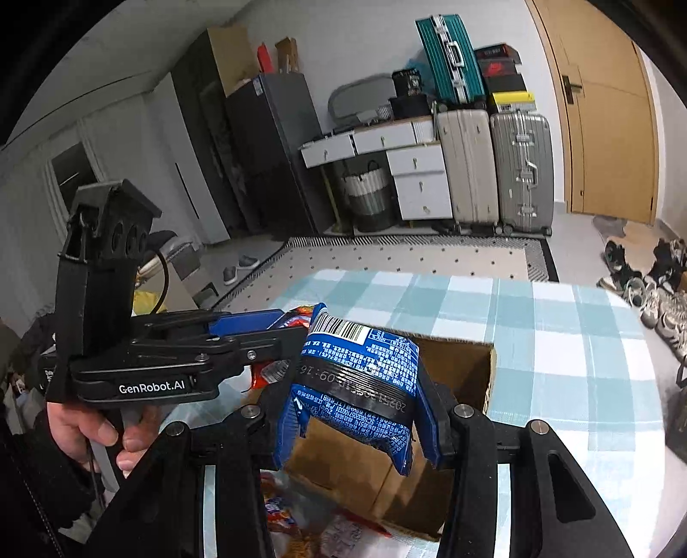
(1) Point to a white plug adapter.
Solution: no white plug adapter in this image
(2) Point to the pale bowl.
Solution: no pale bowl in this image
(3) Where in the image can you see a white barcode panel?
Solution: (342, 329)
